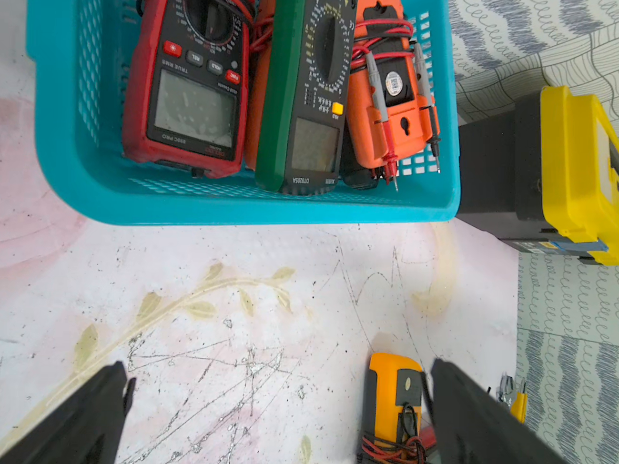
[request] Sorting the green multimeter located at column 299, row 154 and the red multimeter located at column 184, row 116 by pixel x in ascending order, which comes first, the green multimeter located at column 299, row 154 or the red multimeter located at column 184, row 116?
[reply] the red multimeter
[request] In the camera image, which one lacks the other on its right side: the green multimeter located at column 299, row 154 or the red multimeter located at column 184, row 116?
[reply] the green multimeter
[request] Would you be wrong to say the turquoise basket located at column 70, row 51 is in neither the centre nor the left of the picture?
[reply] yes
